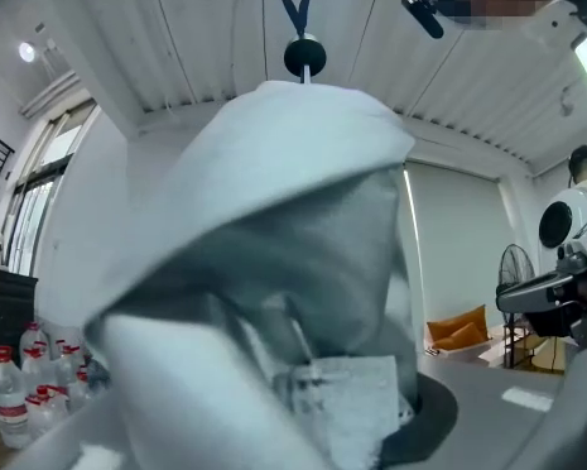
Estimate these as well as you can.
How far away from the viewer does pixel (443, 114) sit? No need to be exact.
Maybe 1.5 m.

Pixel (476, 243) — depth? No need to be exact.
1.6 m, roughly.

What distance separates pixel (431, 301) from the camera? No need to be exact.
It's roughly 1.4 m from the lens.

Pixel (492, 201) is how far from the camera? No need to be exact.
Roughly 1.8 m from the viewpoint.

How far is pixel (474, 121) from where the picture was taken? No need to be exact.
1.5 m.

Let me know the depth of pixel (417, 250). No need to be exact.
1.6 m.

